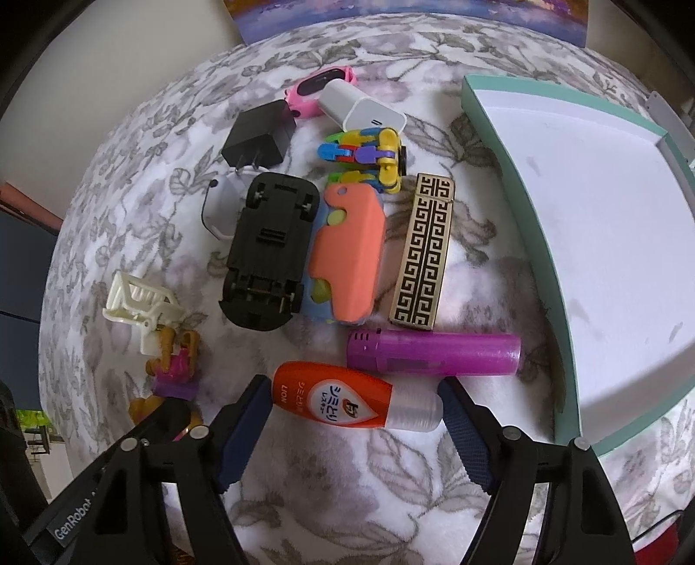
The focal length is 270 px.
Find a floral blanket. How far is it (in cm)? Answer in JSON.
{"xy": [435, 500], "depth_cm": 10.3}
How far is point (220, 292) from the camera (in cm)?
15.1
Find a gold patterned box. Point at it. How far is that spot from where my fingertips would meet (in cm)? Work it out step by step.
Where the fingertips would meet: at (354, 379), depth ≈ 12.9 cm
Gold patterned box: at (424, 252), depth ≈ 11.6 cm
Forward = object depth - fingertip depth = 11.6 - 12.9 = -1.3 cm
Right of the fingertips ≈ 3.1 cm
Down from the fingertips ≈ -6.1 cm
Total distance = sqrt(forward^2 + right^2 + down^2) = sqrt((-1.3)^2 + 3.1^2 + (-6.1)^2) = 7.0 cm
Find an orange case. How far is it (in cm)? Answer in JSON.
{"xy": [348, 257], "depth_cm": 11.6}
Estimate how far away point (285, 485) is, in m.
0.119
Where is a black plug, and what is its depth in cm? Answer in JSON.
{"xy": [259, 139], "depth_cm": 13.3}
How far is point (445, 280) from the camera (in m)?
0.125
